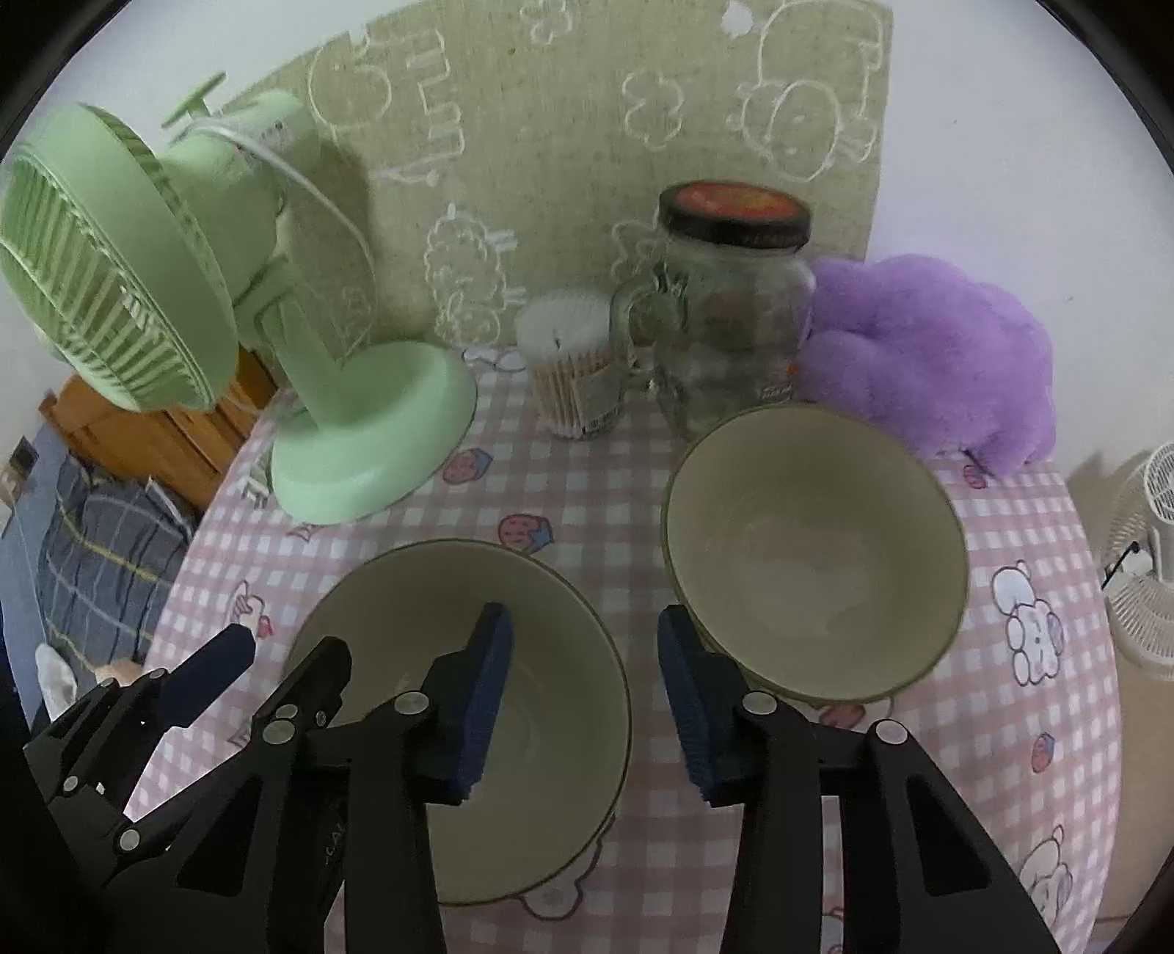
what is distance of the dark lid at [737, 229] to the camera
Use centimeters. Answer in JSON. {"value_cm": 15.0}
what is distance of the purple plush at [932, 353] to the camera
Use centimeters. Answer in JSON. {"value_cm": 19.5}
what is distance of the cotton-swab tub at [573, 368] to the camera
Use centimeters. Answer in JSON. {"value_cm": 23.2}
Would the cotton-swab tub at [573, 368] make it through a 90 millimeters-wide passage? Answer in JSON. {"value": true}
